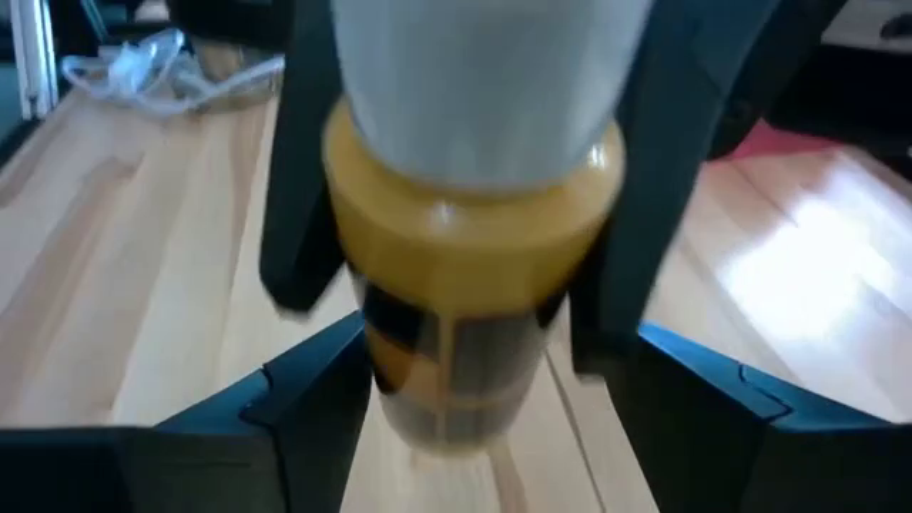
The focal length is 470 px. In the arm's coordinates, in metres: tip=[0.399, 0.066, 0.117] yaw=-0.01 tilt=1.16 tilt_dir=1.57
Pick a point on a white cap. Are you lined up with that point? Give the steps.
White cap: at (486, 79)
Where the gripper would land if it went straight down: (481, 511)
Offset right in the image ≈ -0.007 m
Offset up in the image ≈ -0.027 m (measured in the arm's xy plane; from this camera angle, the point appears above the landing spot)
Image right, in the arm's axes = (cos(yaw), sin(yaw)) = (cos(-0.01), sin(-0.01)) = (1.000, -0.010)
Image up, in the arm's axes = (-sin(yaw), cos(yaw)) = (0.010, 1.000)
Move = offset right × image right + offset up × image up = -0.007 × (1.000, -0.010) + (-0.027) × (0.010, 1.000) = (-0.007, -0.027) m
New position = tip + move = (0.399, 0.066) + (-0.007, -0.027) = (0.392, 0.039) m
Distance to move = √((-0.007)² + (-0.027)²) = 0.028 m
Lined up (within 0.02 m)? 0.028 ≥ 0.02, so no
